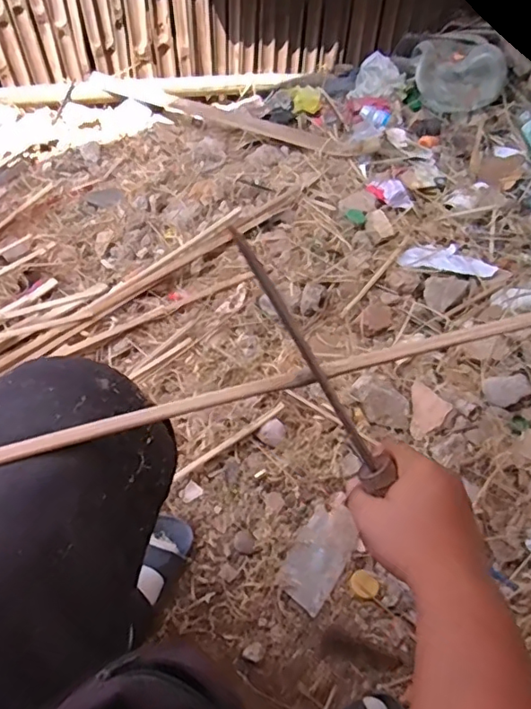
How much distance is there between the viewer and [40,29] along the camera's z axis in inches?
49.12

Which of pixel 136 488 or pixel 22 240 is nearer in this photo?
pixel 136 488

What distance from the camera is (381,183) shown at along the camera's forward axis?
3.937ft

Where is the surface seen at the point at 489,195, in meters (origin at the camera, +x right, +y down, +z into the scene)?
(0.496, -0.353, 1.209)

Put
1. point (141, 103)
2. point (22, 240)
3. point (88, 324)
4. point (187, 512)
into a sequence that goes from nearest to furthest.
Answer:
point (187, 512) < point (88, 324) < point (22, 240) < point (141, 103)

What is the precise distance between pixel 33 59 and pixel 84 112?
159 mm

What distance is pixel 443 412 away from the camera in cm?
87.3

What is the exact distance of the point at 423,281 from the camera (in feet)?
3.453

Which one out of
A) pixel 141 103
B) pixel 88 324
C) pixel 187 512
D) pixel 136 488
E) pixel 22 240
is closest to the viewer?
pixel 136 488

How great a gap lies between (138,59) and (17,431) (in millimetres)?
1239

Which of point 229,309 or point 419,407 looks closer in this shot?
point 419,407

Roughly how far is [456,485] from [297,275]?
0.706m

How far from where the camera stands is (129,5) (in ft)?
4.138

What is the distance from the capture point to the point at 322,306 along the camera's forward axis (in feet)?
3.355

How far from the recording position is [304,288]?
1.044 m

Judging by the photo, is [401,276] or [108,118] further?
[108,118]

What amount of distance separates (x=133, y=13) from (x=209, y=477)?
1.099 meters

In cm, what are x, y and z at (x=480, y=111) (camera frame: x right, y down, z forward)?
(55.0, -62.2, 139.7)

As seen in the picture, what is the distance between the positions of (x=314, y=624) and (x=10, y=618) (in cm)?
48.8

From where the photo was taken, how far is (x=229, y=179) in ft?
3.969

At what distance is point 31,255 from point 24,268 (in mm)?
31

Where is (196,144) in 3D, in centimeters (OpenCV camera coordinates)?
(-16.7, -51.1, 132.5)

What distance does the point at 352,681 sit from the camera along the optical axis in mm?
706
